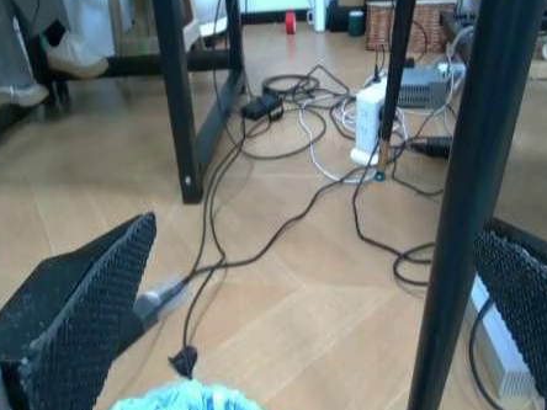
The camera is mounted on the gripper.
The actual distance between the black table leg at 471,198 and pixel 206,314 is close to 59.7 cm.
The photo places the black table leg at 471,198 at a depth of 34.0 cm.
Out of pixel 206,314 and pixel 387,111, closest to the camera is pixel 206,314.
